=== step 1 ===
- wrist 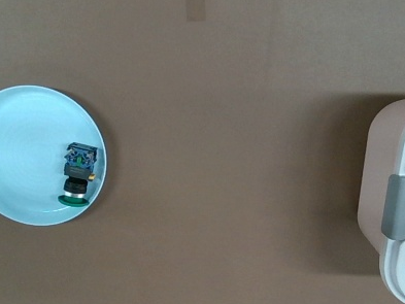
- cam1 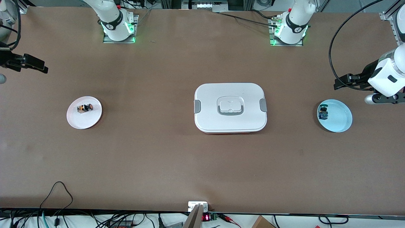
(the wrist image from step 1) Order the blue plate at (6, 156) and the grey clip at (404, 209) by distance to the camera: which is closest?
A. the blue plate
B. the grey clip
B.
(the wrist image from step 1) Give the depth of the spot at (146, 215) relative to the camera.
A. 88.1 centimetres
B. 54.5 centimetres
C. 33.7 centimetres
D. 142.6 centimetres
B.
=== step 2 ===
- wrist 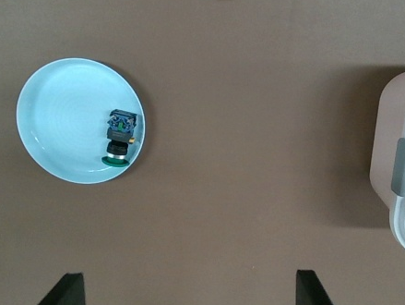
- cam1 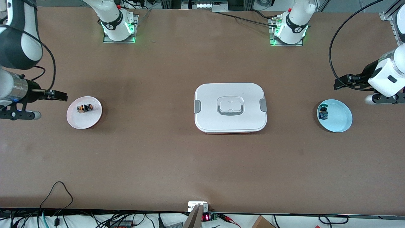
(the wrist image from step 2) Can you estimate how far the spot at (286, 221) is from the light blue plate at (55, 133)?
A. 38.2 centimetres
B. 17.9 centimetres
A.
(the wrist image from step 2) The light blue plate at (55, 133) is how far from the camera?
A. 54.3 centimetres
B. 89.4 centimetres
A.
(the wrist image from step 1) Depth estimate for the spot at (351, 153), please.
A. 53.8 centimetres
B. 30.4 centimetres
A.
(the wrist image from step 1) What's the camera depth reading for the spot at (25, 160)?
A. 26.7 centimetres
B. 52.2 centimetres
B.
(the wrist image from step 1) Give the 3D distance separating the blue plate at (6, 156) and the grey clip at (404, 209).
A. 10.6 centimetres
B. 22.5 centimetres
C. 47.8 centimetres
C.
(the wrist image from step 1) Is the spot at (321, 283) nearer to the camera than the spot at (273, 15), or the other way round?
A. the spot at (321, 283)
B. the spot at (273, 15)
B.
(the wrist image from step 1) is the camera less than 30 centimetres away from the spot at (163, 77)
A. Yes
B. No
B.
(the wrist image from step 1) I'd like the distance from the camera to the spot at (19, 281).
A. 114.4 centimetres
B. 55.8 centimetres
B.
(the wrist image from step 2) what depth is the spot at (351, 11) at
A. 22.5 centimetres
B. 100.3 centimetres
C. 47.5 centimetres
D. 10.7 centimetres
C.
